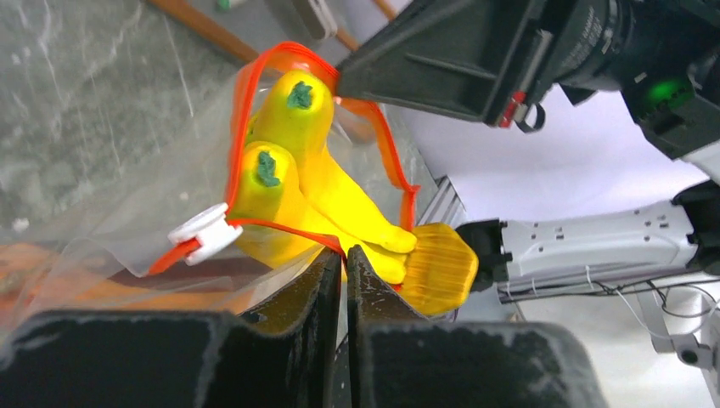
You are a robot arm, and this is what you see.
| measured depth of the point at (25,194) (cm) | 23.8 |
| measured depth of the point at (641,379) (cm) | 101.9 |
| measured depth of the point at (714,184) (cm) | 40.0 |
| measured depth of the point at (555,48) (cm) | 17.4 |
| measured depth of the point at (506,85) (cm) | 18.4 |
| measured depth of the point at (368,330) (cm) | 3.4 |
